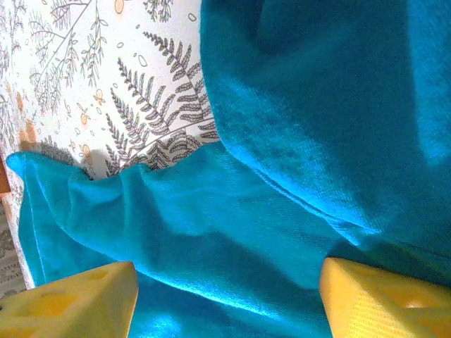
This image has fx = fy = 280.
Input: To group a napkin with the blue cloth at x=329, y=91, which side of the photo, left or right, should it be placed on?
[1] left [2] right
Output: 2
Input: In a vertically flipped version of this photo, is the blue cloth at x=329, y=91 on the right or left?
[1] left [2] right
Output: 2
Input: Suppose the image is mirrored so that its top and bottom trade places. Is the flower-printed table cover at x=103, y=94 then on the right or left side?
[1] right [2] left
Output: 2
